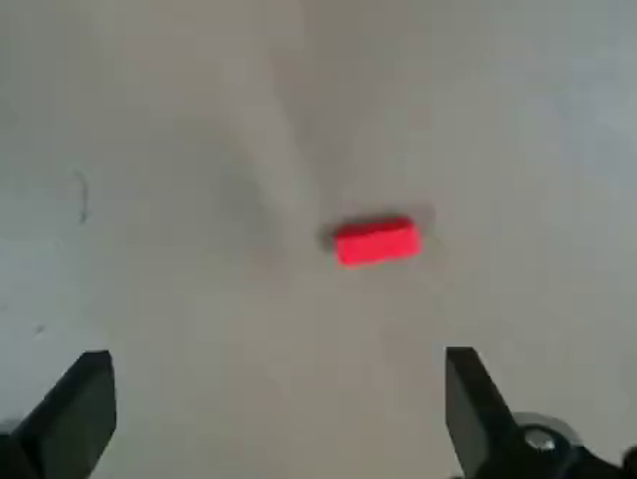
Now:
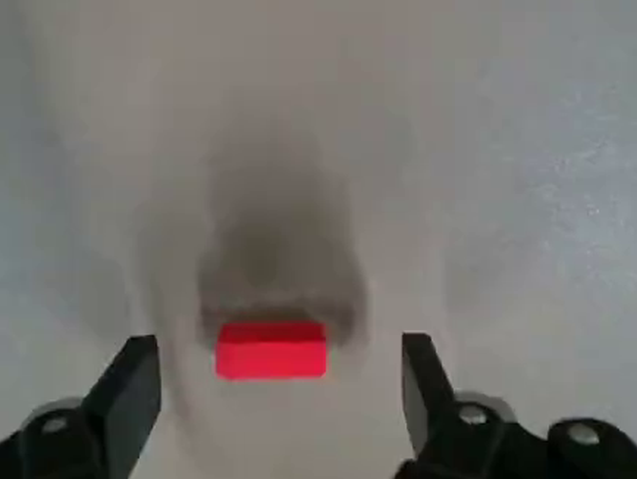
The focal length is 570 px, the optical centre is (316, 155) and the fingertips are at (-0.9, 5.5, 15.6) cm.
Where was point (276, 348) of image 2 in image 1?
[381, 238]
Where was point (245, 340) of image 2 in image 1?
[355, 236]
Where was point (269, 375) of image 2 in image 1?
[378, 258]
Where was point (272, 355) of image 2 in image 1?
[379, 243]
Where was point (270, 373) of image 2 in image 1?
[379, 257]
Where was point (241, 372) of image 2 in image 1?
[356, 259]
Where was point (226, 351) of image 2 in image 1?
[342, 245]
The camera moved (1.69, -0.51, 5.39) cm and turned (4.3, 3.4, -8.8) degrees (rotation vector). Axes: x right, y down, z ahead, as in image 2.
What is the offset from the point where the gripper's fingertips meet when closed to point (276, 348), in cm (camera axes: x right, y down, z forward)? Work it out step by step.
Same point in image 1: (381, 238)
Lens distortion: small
With the camera's turn undone = (381, 238) rotated by (-4.3, -3.4, 8.8) degrees = (331, 288)
Disparity in y = 288 - 348 = -60 px
Pixels from centre = 288 - 155 = 133 px
Depth = (focal length * move down - pixels from centre * move ahead) / disparity = (570 * (-0.51) - 133 * 5.39) / (-60) = (-290.7 - 716.87) / (-60) = -1007.57 / (-60) = 16.8 cm
Right of the camera = (x - centre x) * depth / focal length = (276 - 316) * 16.8 / 570 = -1.2 cm
Down from the camera = (y - centre y) * depth / focal length = (348 - 155) * 16.8 / 570 = 5.7 cm
Offset = (right, down, depth) - fingertips = (-1.2, 5.7, 16.8) - (-0.9, 5.5, 15.6) = (-0.3, 0.2, 1.2) cm
If I closed now, would that point be between the fingertips? maybe
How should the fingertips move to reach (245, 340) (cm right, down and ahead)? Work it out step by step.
Same point in image 1: (355, 236)
Lens distortion: small
With the camera's turn undone = (355, 236) rotated by (-4.3, -3.4, 8.8) degrees = (305, 282)
Disparity in x = 305 - 245 = 60 px
Pixels from centre = 305 - 316 = -11 px
Depth = (focal length * move right - pixels from centre * move ahead) / disparity = (570 * 1.69 - (-11) * 5.39) / 60 = (963.3 - (-59.29)) / 60 = 1022.59 / 60 = 17.0 cm
Right of the camera = (x - centre x) * depth / focal length = (245 - 316) * 17.0 / 570 = -2.1 cm
Down from the camera = (y - centre y) * depth / focal length = (340 - 155) * 17.0 / 570 = 5.5 cm
Offset = (right, down, depth) - fingertips = (-2.1, 5.5, 17.0) - (-0.9, 5.5, 15.6) = (-1.2, 0.0, 1.4) cm
If I closed now, would that point be between the fingertips? maybe
